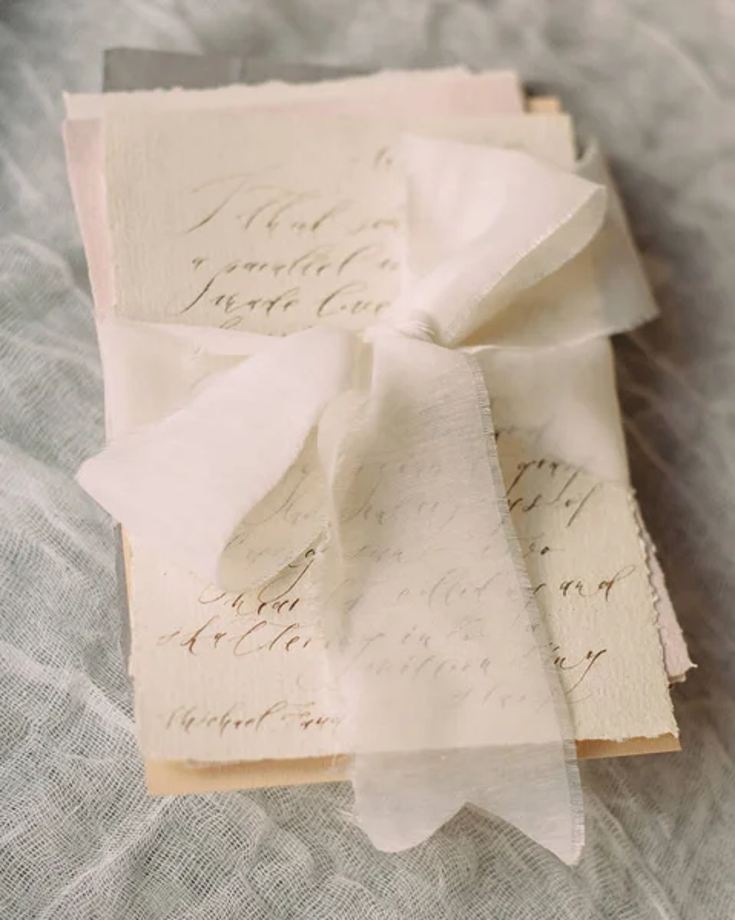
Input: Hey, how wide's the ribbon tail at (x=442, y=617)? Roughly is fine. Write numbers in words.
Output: fifty millimetres
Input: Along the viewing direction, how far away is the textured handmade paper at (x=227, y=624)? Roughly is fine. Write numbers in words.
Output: four hundred eighteen millimetres
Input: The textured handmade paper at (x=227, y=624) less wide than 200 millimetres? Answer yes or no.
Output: yes
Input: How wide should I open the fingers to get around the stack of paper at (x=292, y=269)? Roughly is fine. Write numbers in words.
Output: one hundred fifty-three millimetres
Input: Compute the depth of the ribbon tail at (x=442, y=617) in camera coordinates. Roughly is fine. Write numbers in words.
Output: four hundred twenty-two millimetres
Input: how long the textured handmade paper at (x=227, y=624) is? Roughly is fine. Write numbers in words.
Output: one hundred ninety-eight millimetres
